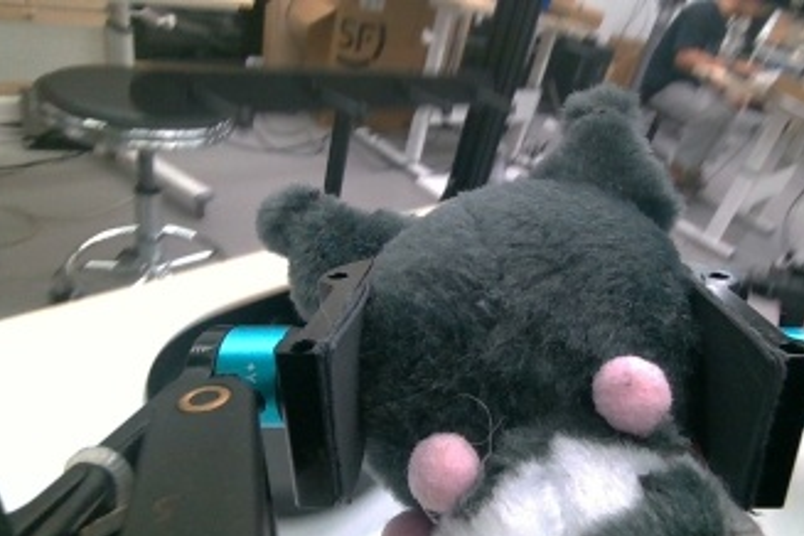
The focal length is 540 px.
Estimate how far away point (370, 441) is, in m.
0.090
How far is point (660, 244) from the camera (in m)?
0.097
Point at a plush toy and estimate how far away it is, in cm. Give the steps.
Position in the image: (529, 335)
Endpoints: (366, 446), (698, 335)
Span in pixels = √((698 - 366)² + (446 - 335)²) = 350 px
Physical span ≈ 5.9 cm
Distance from the camera = focal length · physical span / span in pixels = 540 · 5.9 / 350 = 9.1 cm
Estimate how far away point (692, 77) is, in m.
3.026
